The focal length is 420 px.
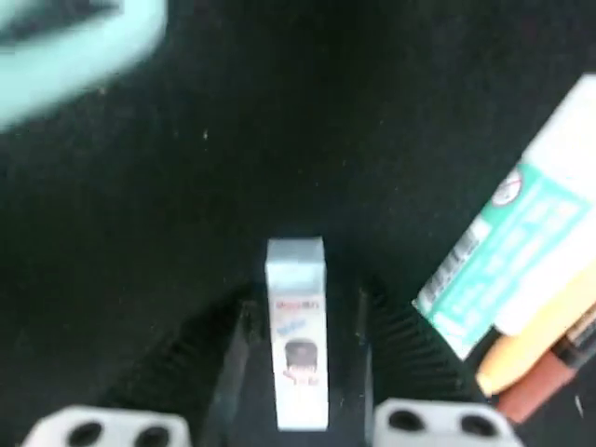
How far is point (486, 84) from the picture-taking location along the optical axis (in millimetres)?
105

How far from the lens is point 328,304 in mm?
134

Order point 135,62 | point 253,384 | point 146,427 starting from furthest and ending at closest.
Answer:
1. point 253,384
2. point 135,62
3. point 146,427

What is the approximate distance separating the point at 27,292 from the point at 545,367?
0.17 meters

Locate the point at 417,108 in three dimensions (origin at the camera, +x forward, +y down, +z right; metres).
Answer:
(0.108, -0.028, 0.032)

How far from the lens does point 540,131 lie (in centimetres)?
10.5

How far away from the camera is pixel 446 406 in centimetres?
7.8

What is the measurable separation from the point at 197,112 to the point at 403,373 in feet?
0.26

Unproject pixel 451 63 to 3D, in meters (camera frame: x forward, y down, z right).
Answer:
(0.103, -0.037, 0.039)

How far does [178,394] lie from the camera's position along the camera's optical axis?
84mm

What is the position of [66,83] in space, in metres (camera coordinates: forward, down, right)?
(0.106, -0.033, -0.056)

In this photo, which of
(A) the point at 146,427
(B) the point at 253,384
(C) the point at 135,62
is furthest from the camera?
(B) the point at 253,384

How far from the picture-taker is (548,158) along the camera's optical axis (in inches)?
3.85

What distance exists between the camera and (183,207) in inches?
4.85

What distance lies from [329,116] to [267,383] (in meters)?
0.10

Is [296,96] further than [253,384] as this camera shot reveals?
No

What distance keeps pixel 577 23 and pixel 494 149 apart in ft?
0.11

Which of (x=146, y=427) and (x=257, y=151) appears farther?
(x=257, y=151)

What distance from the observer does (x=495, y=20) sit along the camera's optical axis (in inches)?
3.88

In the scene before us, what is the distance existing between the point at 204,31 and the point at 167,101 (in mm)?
20

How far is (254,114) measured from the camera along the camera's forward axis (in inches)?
4.33

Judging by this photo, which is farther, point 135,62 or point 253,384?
point 253,384

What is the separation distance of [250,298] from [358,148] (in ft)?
0.17
